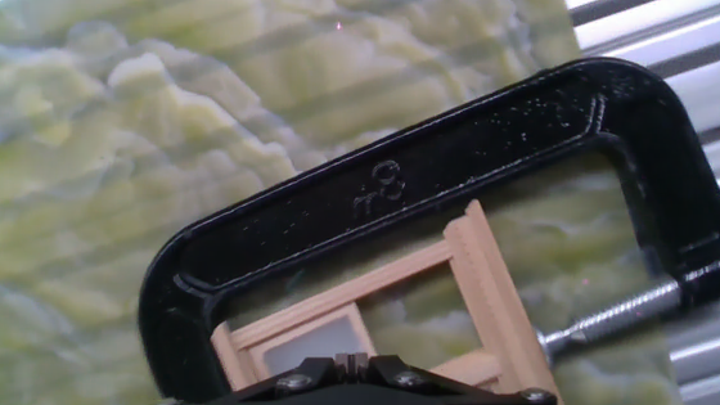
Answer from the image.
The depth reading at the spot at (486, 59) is 30 cm.
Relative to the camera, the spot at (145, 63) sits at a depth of 32 cm.
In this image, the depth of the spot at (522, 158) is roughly 29 cm.
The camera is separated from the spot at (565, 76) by 29 cm.
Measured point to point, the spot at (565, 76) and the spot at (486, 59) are 4 cm apart.
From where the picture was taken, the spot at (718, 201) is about 28 cm away.
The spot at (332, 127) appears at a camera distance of 31 cm.
